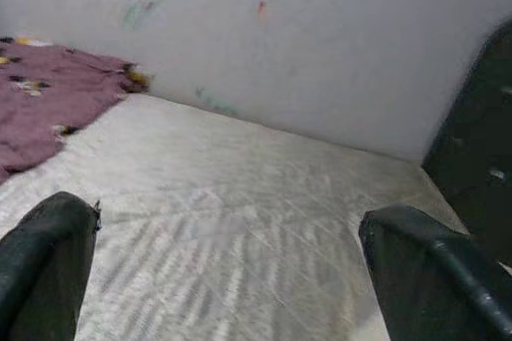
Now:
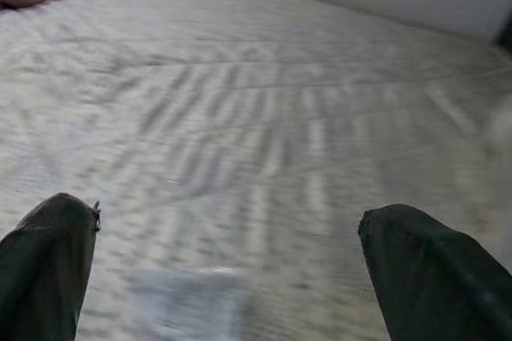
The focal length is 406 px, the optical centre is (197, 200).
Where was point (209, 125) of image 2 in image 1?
[151, 282]
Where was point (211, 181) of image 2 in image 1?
[143, 334]
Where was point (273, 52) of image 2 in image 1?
[221, 196]
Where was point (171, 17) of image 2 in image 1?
[143, 166]
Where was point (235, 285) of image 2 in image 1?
out of view
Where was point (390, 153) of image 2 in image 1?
[290, 296]
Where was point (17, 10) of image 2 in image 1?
[23, 173]
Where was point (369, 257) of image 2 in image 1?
on the gripper
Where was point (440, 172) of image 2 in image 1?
[326, 312]
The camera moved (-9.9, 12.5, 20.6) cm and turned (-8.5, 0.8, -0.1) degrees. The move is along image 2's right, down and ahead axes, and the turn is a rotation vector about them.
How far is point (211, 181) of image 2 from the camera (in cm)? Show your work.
Match in image 1: (143, 334)
Lens distortion: small
Without the rotation = (143, 334) rotated by (8.5, -0.8, 0.1) degrees = (139, 270)
Shift in y = 270 - 181 = 89 px
Pixels from centre = 270 - 200 = 70 px
Depth = (focal length * move down - pixels from centre * move ahead) / shift = (406 * 12.5 - 70 * 20.6) / 89 = (5075 - 1442) / 89 = 3633 / 89 = 40.8 cm
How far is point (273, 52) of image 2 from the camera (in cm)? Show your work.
Match in image 1: (221, 196)
Lens distortion: small
Without the rotation = (221, 196) rotated by (8.5, -0.8, 0.1) degrees = (216, 135)
Shift in y = 135 - 52 = 83 px
Pixels from centre = 135 - 200 = -65 px
Depth = (focal length * move down - pixels from centre * move ahead) / shift = (406 * 12.5 - (-65) * 20.6) / 83 = (5075 - (-1339)) / 83 = 6414 / 83 = 77.3 cm
